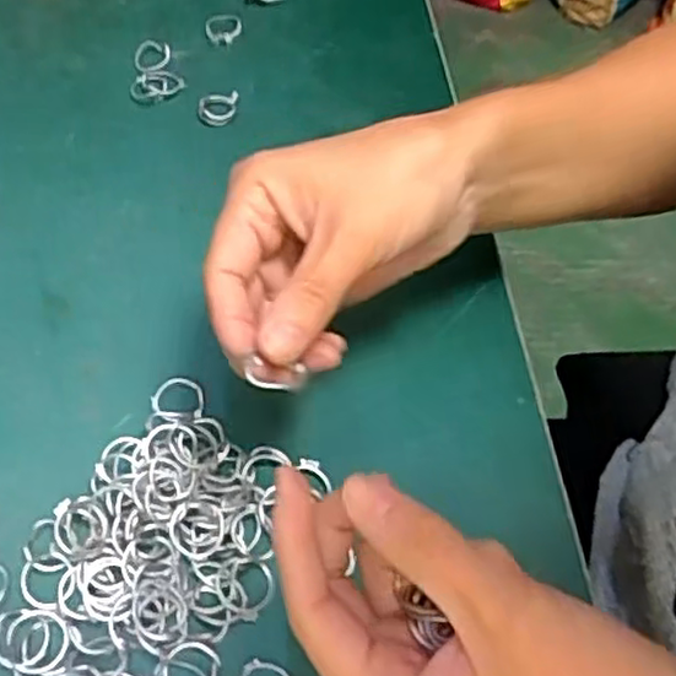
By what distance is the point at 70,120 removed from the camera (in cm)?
42.2

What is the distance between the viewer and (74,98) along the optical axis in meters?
0.431

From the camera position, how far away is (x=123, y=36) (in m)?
0.466

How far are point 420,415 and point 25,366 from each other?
0.173 m

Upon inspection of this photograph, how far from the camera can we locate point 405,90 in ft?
1.513

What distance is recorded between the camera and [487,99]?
0.312m

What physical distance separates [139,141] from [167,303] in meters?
0.101

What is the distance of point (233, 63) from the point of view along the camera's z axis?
0.458 m

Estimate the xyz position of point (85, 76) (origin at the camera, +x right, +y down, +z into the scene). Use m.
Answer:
(-0.142, -0.146, 0.440)

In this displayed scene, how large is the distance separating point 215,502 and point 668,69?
0.870 feet

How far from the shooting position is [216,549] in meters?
0.304

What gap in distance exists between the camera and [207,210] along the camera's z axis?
40.1cm

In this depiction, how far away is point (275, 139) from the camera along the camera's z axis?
426 mm

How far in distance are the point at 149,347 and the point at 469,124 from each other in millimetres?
163

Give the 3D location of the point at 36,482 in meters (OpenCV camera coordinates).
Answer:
(-0.122, 0.058, 0.313)

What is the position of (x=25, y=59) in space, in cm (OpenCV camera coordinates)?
(-18.0, -16.0, 44.8)

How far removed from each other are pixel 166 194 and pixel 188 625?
21.2 centimetres
